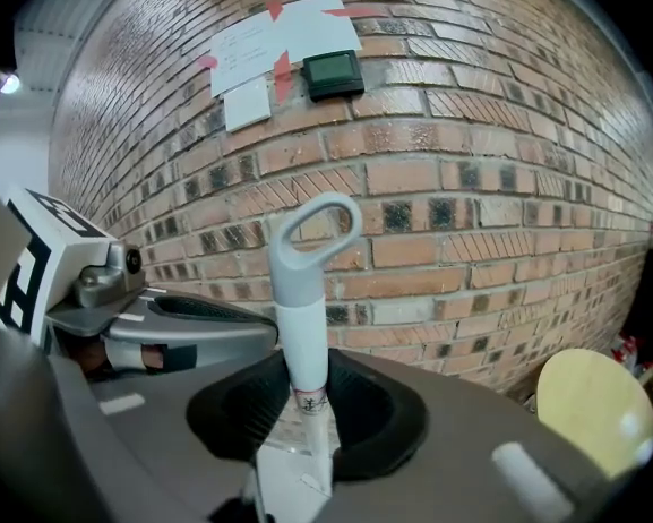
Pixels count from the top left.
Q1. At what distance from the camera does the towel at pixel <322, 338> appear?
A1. Not in this picture

Q2. At which pixel can you see the brick wall, and how far away, in inches?
A2. <463, 172>, 8.8 inches

Q3. Determine whether pixel <223, 284> or pixel <326, 190> is closer to the camera.
A3. Pixel <326, 190>

